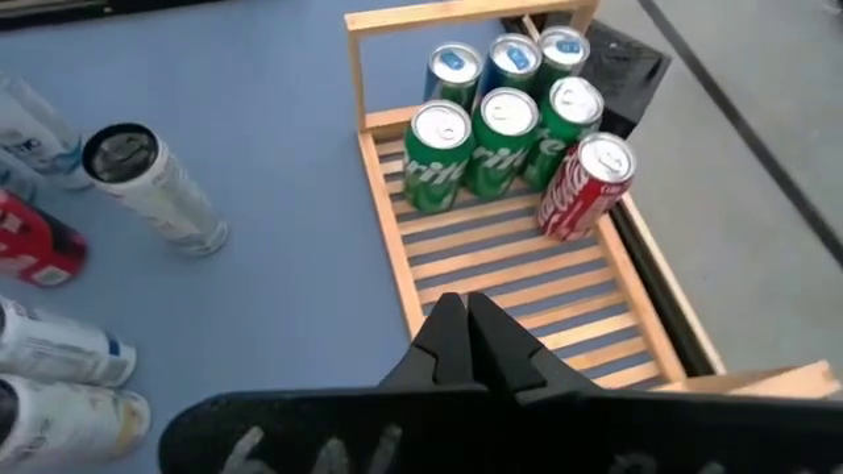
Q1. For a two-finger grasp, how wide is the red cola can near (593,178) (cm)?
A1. Approximately 6 centimeters.

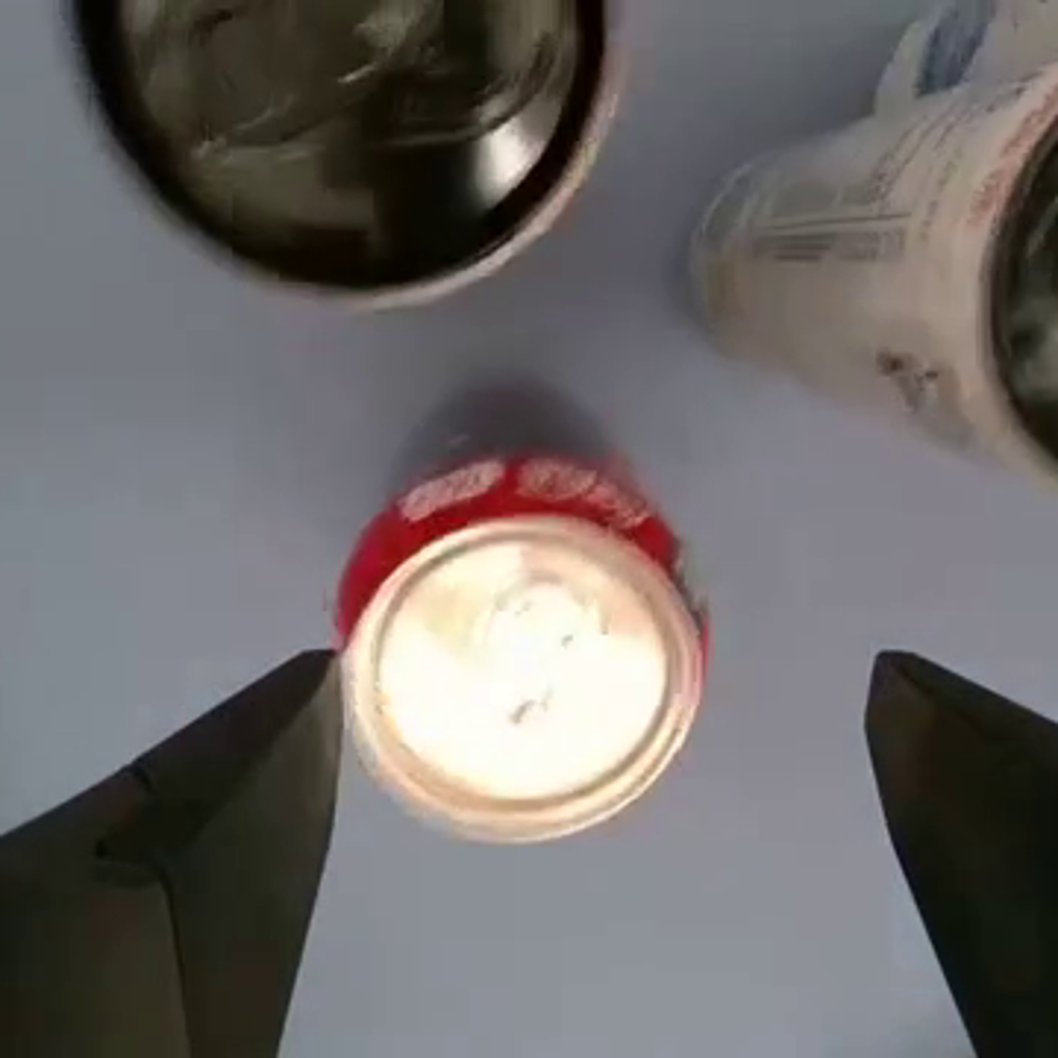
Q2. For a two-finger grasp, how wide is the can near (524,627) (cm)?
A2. Approximately 6 centimeters.

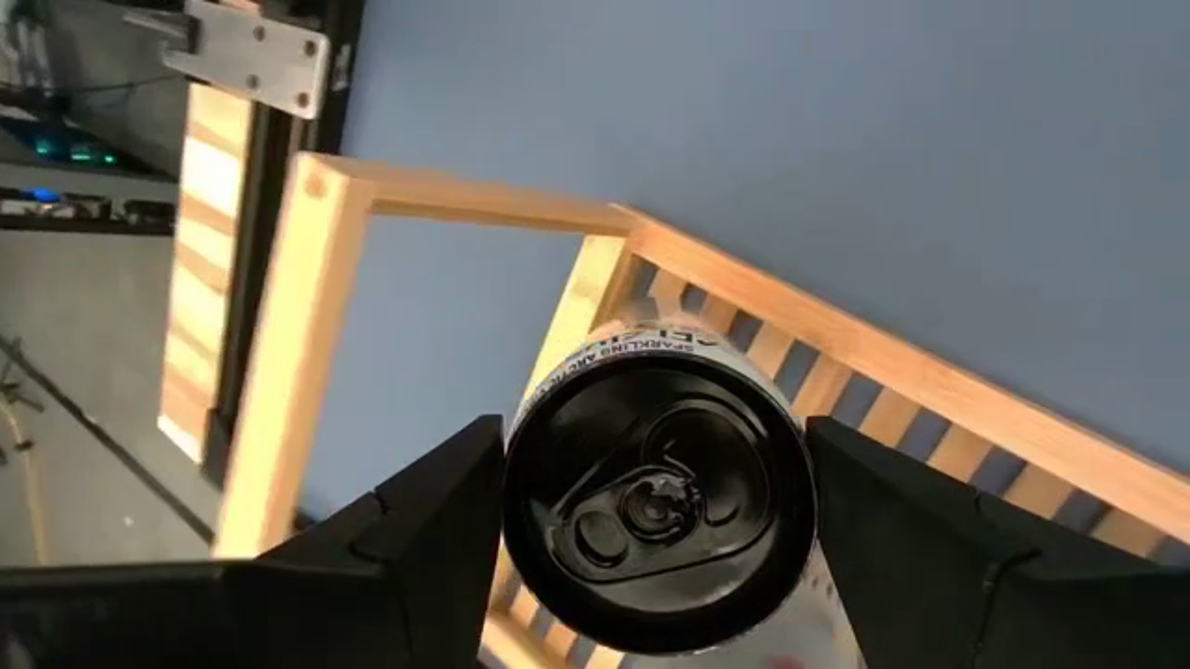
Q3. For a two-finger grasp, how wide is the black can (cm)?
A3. Approximately 5 centimeters.

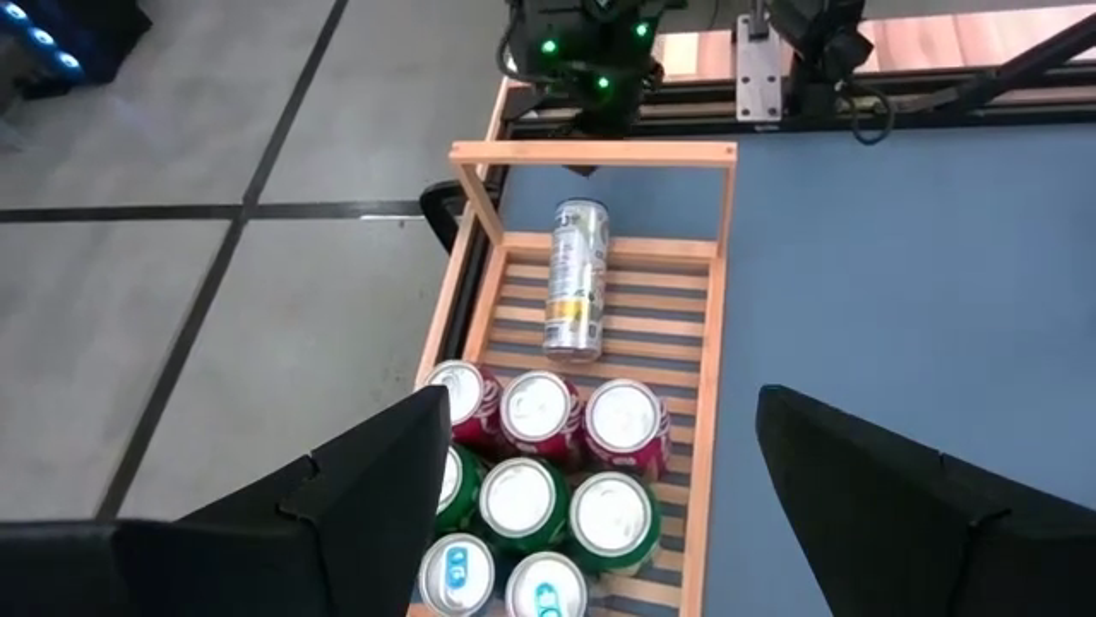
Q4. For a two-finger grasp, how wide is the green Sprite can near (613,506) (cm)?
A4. Approximately 6 centimeters.

